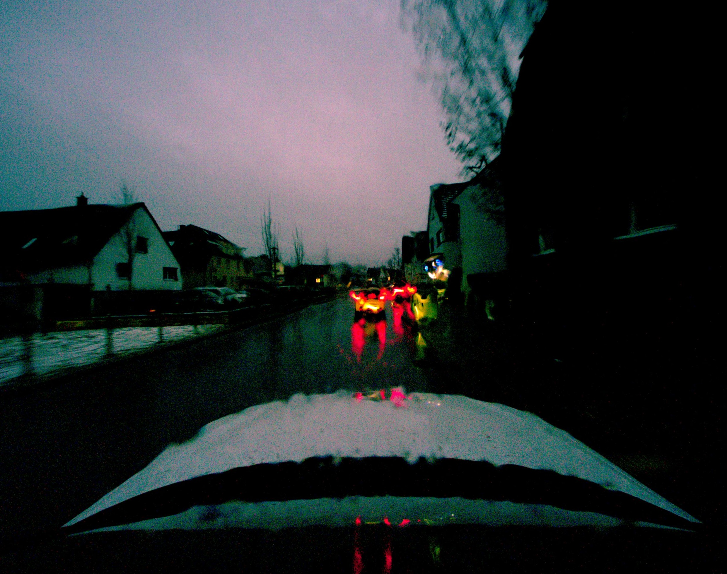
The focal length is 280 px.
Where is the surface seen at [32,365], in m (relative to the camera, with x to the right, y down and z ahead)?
(-6.89, 1.61, 6.15)

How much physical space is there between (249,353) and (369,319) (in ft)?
26.2

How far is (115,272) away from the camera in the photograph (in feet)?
75.8

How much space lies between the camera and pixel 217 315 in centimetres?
1137

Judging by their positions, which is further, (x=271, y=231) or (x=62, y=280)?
(x=62, y=280)

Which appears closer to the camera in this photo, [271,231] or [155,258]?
[271,231]

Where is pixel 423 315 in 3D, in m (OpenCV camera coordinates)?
(2.28, 1.08, 10.69)

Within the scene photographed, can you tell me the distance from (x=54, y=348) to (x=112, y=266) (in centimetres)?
1877

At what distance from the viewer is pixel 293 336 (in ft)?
29.3

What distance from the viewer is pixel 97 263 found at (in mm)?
21778

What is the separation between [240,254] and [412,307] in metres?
47.5

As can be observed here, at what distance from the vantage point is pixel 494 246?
17.3 metres

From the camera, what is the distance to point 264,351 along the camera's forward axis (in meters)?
6.73

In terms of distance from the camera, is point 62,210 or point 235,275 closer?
point 62,210

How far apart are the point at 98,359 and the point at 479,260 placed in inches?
681

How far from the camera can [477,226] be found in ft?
57.6

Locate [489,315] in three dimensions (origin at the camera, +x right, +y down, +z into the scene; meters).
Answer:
(4.92, 1.11, 10.97)

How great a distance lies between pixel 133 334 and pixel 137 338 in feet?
4.68

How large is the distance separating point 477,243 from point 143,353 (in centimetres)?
1691

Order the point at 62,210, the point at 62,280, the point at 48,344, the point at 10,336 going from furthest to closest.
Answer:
the point at 62,210, the point at 62,280, the point at 10,336, the point at 48,344

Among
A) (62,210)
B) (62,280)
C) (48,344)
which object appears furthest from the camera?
(62,210)

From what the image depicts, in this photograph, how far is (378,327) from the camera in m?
14.2

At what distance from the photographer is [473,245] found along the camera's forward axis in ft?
57.8
